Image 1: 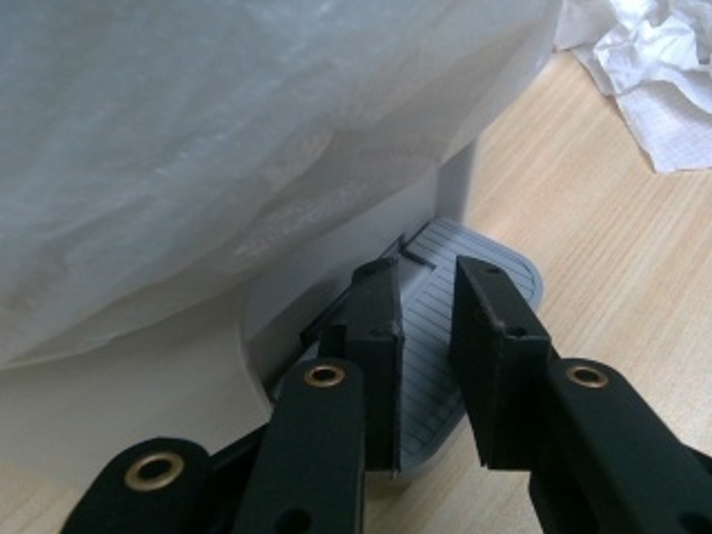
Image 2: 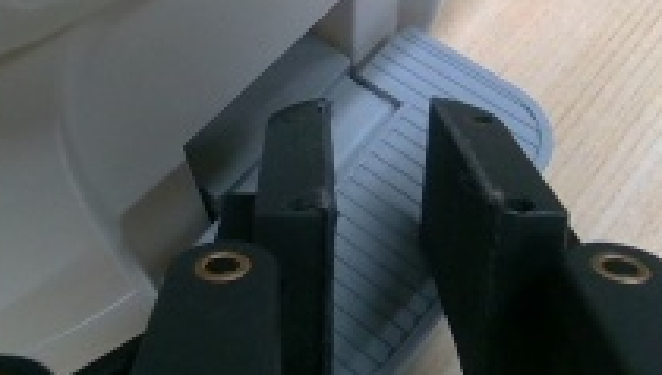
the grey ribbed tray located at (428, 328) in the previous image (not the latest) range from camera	10.8 centimeters
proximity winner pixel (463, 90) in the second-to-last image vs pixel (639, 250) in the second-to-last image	pixel (463, 90) in the second-to-last image
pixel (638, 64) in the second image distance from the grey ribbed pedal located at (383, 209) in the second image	7.0 centimeters
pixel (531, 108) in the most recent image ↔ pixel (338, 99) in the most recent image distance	3.6 centimeters
